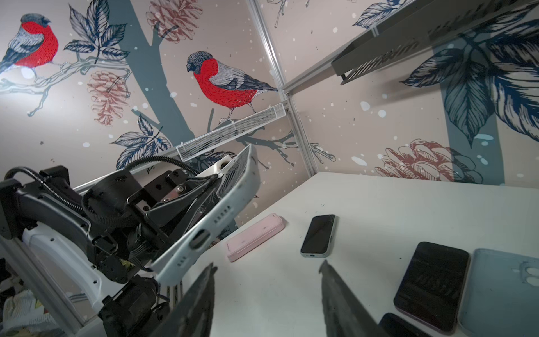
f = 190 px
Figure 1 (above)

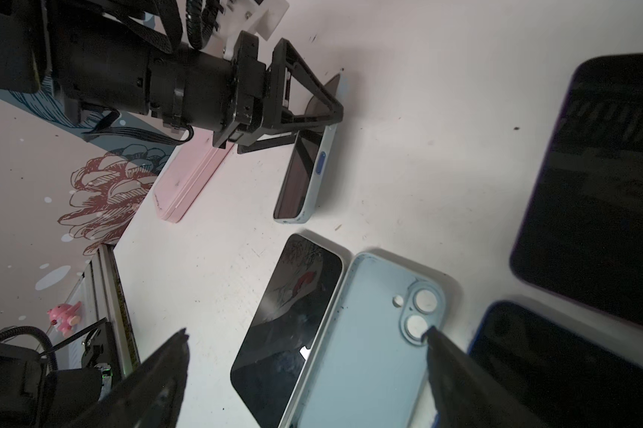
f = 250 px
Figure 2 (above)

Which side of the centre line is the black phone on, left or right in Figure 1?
right

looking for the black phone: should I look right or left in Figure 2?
right

